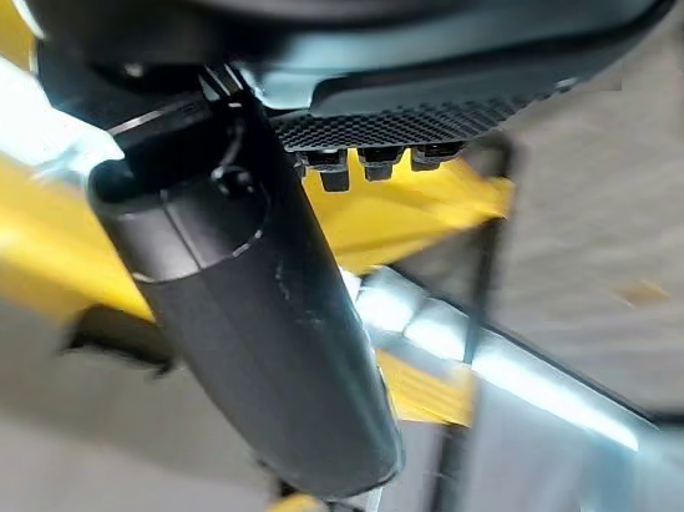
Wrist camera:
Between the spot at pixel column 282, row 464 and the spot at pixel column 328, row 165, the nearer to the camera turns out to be the spot at pixel column 282, row 464.
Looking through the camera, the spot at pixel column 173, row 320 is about 0.07 metres away.
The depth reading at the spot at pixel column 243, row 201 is 0.06 metres.
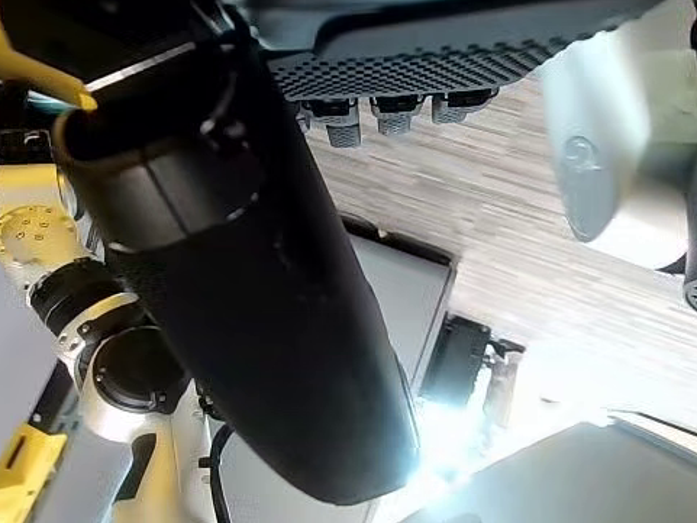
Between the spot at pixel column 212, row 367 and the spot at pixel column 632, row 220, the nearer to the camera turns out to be the spot at pixel column 212, row 367.
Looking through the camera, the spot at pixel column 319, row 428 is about 0.08 metres away.
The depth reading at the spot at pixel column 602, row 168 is 0.23 metres.
